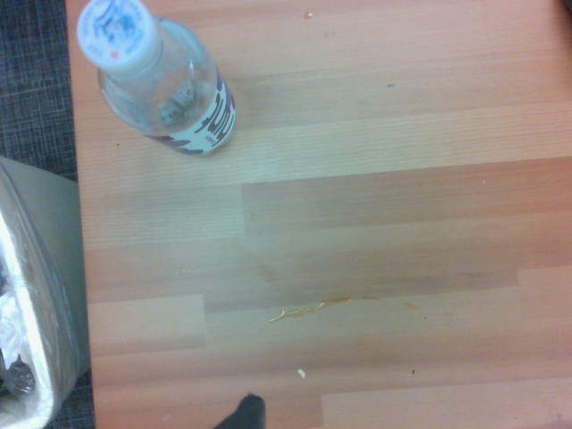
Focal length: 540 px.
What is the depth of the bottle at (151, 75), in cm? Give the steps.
True size ~ 6.4 cm
Opposite edges: (107, 103), (203, 44)
Size in the image = sqrt((203 - 107)**2 + (103 - 44)**2) = 113 px
Depth = focal length * true size / size in the image = 540 * 6.4 / 113 = 30.6 cm
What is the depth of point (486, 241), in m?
0.438
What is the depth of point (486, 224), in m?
0.438
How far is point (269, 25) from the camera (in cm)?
44.8
